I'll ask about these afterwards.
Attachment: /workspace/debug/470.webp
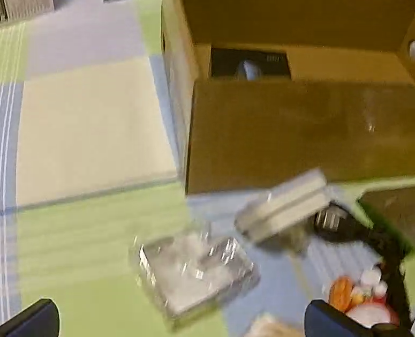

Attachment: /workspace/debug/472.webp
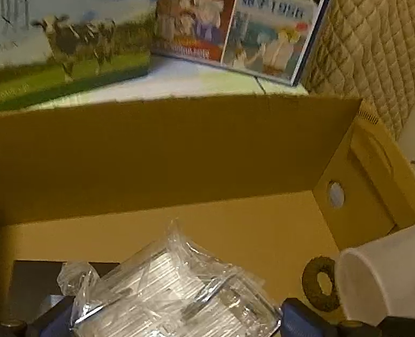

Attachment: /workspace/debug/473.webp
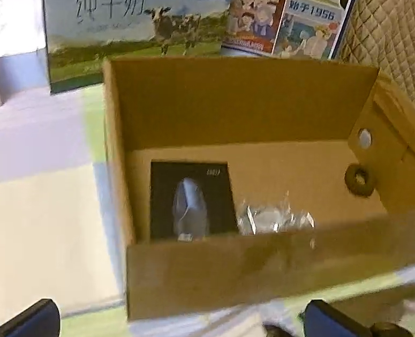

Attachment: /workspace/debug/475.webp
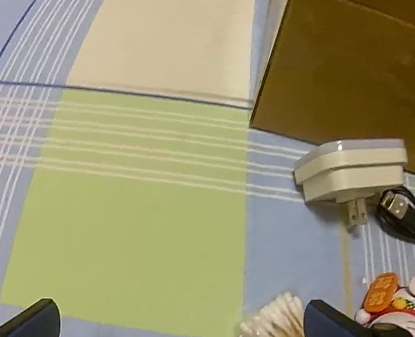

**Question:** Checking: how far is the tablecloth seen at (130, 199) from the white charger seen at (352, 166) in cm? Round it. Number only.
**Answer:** 14

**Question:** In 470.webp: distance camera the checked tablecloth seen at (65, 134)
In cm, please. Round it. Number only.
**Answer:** 37

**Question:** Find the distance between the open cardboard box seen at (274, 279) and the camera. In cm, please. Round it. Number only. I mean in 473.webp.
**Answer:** 32

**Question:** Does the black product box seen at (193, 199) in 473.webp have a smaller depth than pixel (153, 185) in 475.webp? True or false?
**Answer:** false

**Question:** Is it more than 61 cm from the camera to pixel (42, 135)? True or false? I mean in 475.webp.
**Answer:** false

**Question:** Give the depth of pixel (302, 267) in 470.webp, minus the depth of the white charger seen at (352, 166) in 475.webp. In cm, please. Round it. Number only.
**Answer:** 9

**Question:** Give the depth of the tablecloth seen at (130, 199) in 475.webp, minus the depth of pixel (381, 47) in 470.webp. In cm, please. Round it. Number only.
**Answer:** -25

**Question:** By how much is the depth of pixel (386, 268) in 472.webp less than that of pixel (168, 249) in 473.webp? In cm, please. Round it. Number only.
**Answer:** 7

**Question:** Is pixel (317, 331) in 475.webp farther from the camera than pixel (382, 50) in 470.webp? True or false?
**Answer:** false

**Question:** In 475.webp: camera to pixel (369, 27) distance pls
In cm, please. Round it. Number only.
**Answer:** 20

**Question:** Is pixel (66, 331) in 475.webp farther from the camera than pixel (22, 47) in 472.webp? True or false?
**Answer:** false

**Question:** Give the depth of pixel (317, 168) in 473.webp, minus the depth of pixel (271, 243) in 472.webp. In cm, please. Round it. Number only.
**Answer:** 14

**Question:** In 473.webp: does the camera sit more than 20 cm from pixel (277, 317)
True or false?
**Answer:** true

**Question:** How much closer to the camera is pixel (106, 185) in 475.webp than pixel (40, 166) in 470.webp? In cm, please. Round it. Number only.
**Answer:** 8

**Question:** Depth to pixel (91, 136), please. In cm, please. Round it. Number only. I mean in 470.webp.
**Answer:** 37

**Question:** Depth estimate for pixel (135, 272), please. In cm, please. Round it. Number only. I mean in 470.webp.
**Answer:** 29

